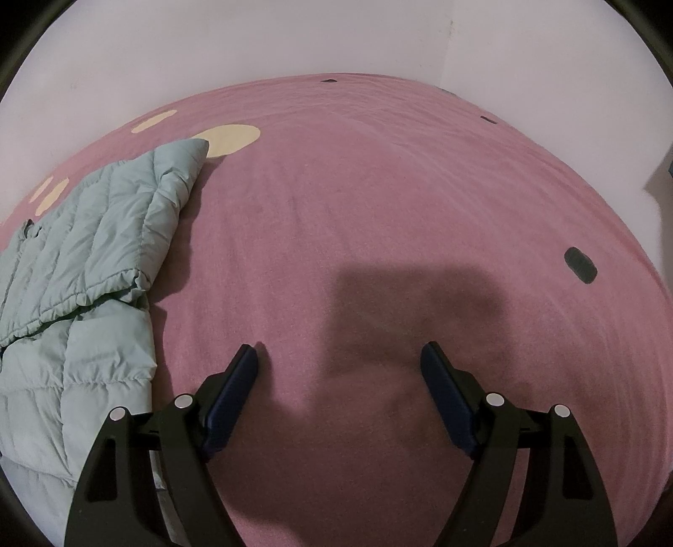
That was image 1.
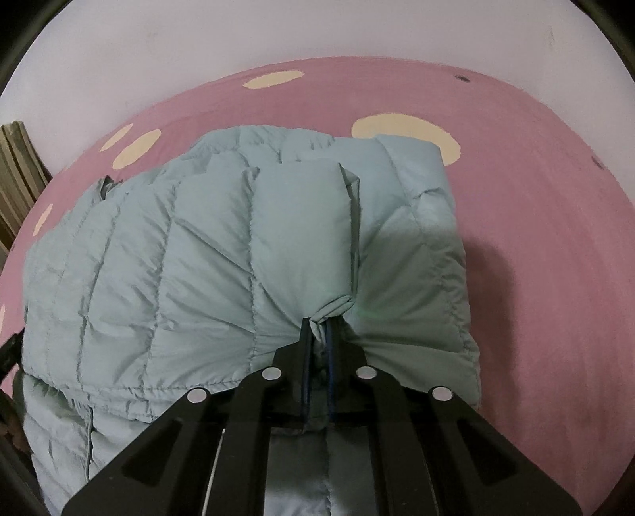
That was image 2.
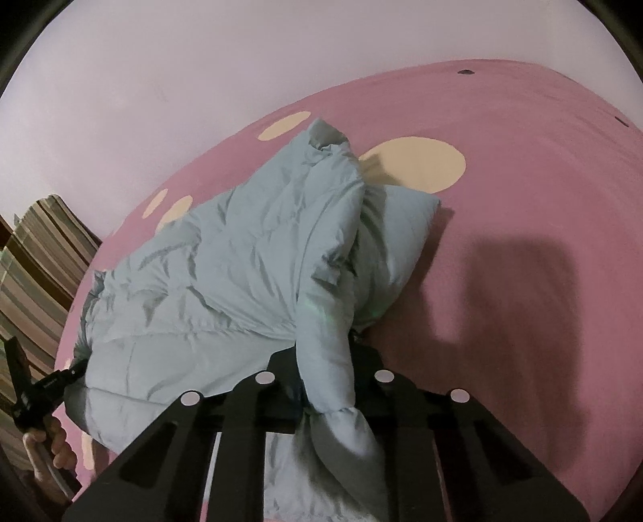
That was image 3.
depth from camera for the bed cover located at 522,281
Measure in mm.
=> 110 mm
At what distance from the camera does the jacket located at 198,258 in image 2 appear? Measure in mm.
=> 116 mm
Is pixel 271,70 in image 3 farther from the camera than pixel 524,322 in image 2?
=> yes
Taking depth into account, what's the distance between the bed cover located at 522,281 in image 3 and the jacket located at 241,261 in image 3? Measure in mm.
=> 187 mm
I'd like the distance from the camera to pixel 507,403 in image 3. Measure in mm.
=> 83 mm
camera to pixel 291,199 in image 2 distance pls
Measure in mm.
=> 119 mm
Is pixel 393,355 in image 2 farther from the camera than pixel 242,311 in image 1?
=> no
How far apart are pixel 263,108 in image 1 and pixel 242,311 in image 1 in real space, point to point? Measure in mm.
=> 349 mm
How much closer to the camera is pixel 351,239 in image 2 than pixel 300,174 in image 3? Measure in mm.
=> 65 mm
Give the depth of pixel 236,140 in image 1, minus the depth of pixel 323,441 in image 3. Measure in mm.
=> 174 mm
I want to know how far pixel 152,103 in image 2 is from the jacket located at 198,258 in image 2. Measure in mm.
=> 663 mm
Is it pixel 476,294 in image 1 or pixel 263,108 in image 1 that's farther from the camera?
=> pixel 263,108 in image 1
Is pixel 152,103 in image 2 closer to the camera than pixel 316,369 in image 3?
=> no
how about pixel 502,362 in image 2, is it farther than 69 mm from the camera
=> yes
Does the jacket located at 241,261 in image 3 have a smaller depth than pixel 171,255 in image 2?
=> no
